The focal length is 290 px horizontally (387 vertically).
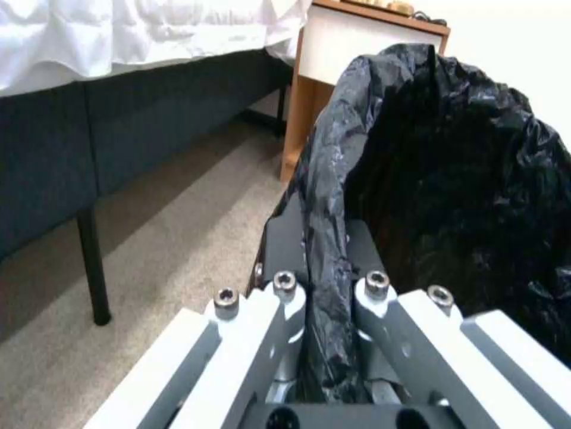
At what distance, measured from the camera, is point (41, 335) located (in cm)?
47.4

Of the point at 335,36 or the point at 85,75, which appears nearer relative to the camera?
the point at 85,75

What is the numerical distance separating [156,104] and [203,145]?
0.624 m

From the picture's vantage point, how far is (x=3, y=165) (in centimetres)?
29.7

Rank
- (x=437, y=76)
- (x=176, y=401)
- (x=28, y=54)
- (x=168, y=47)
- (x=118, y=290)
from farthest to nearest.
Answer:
(x=118, y=290) > (x=168, y=47) > (x=28, y=54) > (x=437, y=76) > (x=176, y=401)

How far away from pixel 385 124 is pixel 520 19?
1.192 m

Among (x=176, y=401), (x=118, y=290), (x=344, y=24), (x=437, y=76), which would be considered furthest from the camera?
(x=344, y=24)

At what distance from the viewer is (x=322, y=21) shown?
80.2cm

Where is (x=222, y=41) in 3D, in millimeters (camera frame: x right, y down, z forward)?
(-118, -245, 546)

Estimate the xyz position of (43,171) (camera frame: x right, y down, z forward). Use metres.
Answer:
(-0.285, -0.037, 0.336)

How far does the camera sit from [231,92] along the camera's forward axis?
2.407 feet

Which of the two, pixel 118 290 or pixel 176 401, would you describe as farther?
pixel 118 290

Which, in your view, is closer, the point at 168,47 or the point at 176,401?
the point at 176,401

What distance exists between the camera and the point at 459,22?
103.0 cm

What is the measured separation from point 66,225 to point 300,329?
2.536ft

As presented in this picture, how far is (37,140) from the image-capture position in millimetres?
322

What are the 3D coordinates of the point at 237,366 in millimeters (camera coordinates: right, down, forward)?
(-11, 26, 67)

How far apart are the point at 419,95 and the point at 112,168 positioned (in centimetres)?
42.9

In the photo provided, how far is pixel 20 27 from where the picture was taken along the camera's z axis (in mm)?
229

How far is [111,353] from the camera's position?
0.474 m

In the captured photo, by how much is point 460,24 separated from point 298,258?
1235mm

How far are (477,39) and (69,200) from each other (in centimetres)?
125.2

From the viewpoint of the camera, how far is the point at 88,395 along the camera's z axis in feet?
1.389
